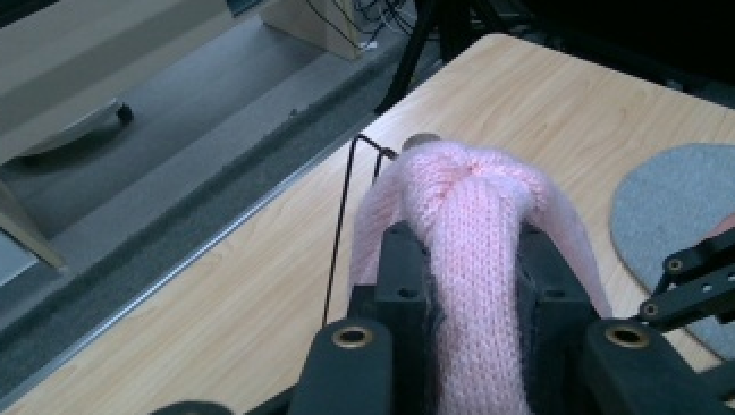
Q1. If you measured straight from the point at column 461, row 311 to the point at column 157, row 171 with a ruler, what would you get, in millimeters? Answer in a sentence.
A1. The direct distance between the point at column 461, row 311 and the point at column 157, row 171 works out to 1672 millimeters.

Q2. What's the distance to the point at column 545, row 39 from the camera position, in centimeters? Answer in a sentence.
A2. The estimated depth of the point at column 545, row 39 from the camera is 163.7 centimeters.

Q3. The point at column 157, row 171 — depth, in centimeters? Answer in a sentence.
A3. Along the camera's viewing axis, the point at column 157, row 171 is 161.2 centimeters out.

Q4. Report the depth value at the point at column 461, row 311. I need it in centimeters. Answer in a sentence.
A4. Seen from the camera, the point at column 461, row 311 lies at a depth of 8.5 centimeters.

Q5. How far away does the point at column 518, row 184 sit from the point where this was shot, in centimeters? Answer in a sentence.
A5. The estimated depth of the point at column 518, row 184 from the camera is 11.2 centimeters.

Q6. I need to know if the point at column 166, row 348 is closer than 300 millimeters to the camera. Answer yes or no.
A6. no

